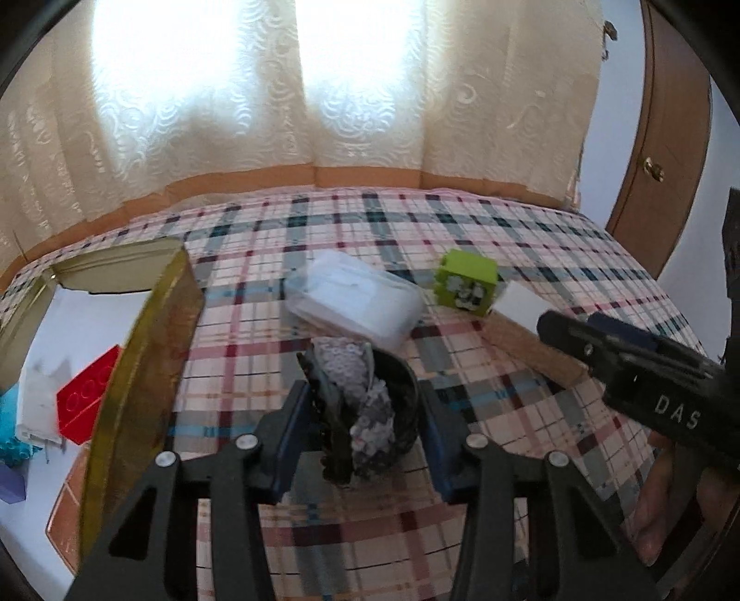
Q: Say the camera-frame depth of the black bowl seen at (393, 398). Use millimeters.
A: Close to 108 millimeters.
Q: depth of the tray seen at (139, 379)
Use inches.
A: The depth is 4.0 inches.
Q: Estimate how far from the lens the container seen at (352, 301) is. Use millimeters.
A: The camera is 163 millimeters from the container seen at (352, 301).
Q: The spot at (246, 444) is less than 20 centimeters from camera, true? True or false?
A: True
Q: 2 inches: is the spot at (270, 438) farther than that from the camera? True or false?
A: True
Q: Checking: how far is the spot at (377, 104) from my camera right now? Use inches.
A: Approximately 10.4 inches.
